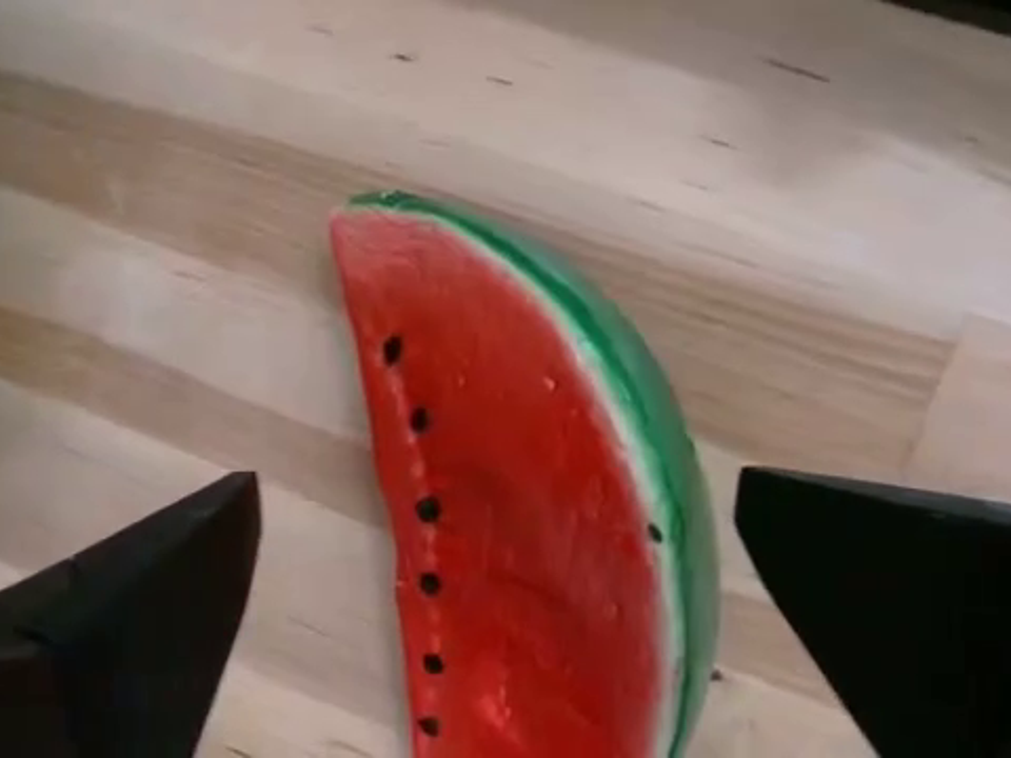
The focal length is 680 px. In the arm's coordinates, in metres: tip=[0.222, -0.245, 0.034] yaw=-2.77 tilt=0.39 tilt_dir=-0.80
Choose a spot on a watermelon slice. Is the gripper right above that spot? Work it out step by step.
Watermelon slice: pixel (536, 455)
Going straight down, the gripper lands at: (511, 478)
Gap right in the image ≈ 0.005 m
Gap up in the image ≈ 0.005 m
Image right, in the arm's axes = (cos(yaw), sin(yaw)) = (cos(-2.77), sin(-2.77)) = (-0.932, -0.363)
Image up, in the arm's axes = (-sin(yaw), cos(yaw)) = (0.363, -0.932)
Move = gap right * image right + gap up * image up = 0.005 * (-0.932, -0.363) + 0.005 * (0.363, -0.932) = (-0.003, -0.006) m
New position = tip + move = (0.222, -0.245) + (-0.003, -0.006) = (0.219, -0.251) m
Length of the move = sqrt((-0.003)^2 + (-0.006)^2) = 0.007 m
Lined up (within 0.02 m)? 0.007 < 0.02, so yes
